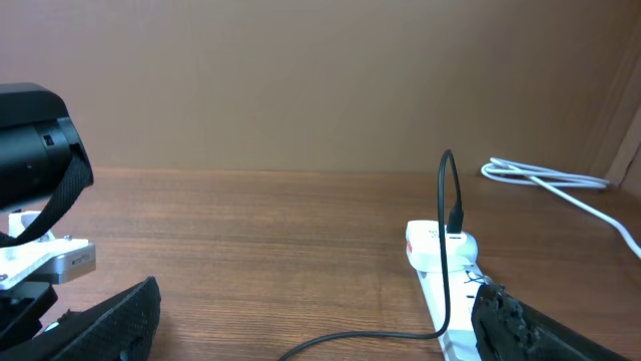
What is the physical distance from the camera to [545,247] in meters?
0.43

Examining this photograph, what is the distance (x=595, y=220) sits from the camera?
1.638 feet

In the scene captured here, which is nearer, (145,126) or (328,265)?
(328,265)

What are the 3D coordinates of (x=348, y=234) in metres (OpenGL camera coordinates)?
(0.043, -0.076, -0.455)

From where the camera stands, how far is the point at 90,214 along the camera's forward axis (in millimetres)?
493

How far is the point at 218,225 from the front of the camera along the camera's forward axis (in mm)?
469

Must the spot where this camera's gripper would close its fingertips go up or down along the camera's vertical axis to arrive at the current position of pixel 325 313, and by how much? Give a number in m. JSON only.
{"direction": "down", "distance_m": 0.100}

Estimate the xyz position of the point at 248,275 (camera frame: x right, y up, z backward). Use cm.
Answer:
(-7.9, -11.0, -37.6)

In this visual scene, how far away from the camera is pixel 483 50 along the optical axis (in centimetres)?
55.2

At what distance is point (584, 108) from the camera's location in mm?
593

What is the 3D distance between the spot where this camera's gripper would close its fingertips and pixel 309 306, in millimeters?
259

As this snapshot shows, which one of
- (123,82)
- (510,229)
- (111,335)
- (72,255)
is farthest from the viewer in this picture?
(123,82)

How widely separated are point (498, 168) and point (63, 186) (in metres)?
0.67

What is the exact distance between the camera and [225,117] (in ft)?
2.00

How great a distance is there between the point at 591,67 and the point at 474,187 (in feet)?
0.93

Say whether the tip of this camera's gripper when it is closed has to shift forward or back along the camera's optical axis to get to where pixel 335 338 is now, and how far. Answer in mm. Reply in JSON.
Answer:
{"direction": "forward", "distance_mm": 207}

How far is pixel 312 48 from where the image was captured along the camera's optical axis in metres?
0.55

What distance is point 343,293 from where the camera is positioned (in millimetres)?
353

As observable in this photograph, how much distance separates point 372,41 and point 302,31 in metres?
0.12

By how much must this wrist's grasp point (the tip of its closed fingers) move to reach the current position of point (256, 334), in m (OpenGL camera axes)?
(-0.056, -0.110, -0.209)

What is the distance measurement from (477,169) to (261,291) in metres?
0.50

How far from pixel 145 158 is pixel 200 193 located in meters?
0.18

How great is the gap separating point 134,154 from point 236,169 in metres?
0.20

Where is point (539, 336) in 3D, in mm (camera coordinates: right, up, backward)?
(47, -33, -68)

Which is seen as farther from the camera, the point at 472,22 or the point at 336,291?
the point at 472,22

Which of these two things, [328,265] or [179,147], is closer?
[328,265]

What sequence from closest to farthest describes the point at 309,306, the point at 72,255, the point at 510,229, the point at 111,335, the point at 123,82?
the point at 111,335, the point at 72,255, the point at 309,306, the point at 510,229, the point at 123,82
